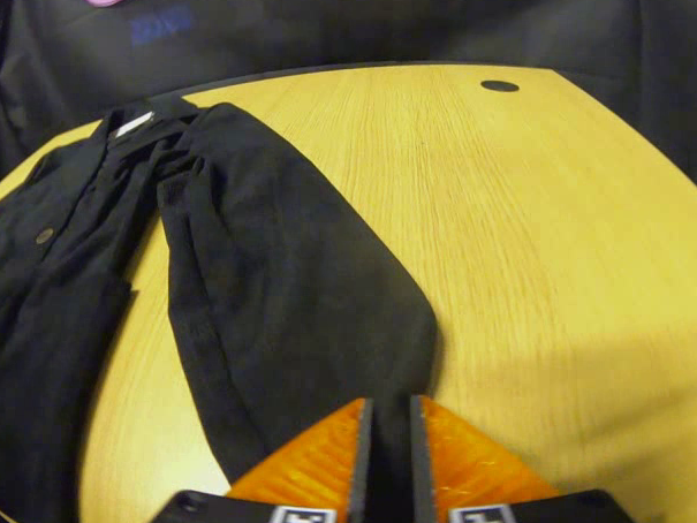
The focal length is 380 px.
Looking at this photo, what's the depth of the yellow wooden table near (578,236)? A rough figure will do.
0.22 m

Am I right that the black cloth wall near (349,7) is closer to the camera than point (308,331), or not?
no

Which of the two, point (543,76) or point (126,462), is further from the camera?
point (543,76)

So how far is the yellow wooden table near (578,236) from the black cloth wall near (349,7)? A rough figure will do.
0.75 m

Tell me the distance from the camera to point (622,447). A rough figure will do.
0.12 m

Distance from camera to point (259,247): does it exceed 0.54 m?
no

